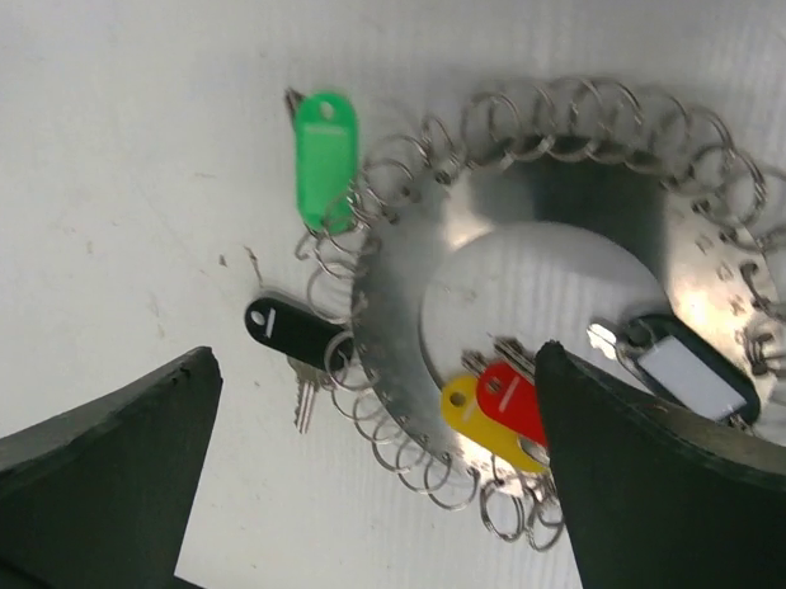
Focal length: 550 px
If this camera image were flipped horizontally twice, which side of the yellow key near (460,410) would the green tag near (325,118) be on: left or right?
left
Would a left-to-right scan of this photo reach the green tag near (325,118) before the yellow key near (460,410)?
yes
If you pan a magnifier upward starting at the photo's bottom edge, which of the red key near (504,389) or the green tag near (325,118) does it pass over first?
the red key
